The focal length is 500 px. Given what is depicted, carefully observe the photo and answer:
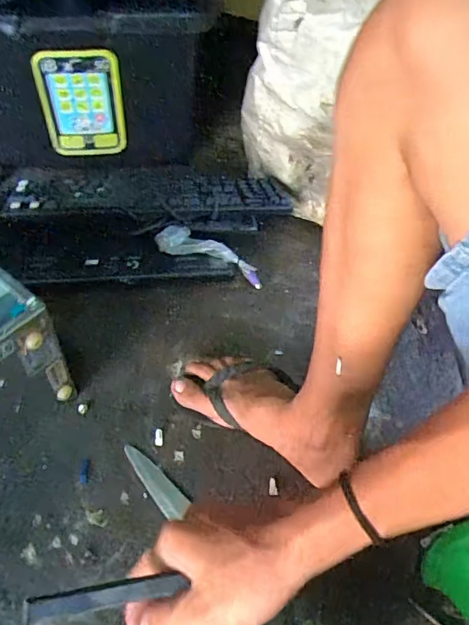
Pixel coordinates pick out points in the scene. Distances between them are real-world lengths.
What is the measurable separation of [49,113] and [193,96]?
241 millimetres

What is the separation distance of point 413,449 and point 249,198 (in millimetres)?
587

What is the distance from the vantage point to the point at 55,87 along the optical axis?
759 mm

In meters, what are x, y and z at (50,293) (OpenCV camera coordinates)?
(-0.258, -0.026, 0.700)

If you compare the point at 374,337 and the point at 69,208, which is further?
the point at 69,208

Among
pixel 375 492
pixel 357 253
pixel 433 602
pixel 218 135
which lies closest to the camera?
pixel 375 492

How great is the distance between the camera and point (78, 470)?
1.953 feet

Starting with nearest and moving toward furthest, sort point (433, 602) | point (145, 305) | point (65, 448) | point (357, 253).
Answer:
point (357, 253)
point (433, 602)
point (65, 448)
point (145, 305)

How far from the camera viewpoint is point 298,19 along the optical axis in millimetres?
665

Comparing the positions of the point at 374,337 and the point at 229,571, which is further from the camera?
the point at 374,337

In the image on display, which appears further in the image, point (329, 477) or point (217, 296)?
point (217, 296)

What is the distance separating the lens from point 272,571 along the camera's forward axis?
0.286 metres

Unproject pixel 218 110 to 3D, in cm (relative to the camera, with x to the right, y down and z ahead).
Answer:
(-2.8, -36.0, 88.1)

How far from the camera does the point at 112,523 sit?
0.566m

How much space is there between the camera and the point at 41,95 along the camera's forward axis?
0.764 metres

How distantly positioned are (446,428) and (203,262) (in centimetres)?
52.8

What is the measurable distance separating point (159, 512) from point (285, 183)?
1.821 ft

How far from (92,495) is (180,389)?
0.159 meters

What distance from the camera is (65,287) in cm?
71.3

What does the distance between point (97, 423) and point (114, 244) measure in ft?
0.880

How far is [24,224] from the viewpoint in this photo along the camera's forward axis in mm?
722

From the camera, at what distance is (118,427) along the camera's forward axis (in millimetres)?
625

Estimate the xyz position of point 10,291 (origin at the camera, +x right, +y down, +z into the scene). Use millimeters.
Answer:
(-225, -21, 503)
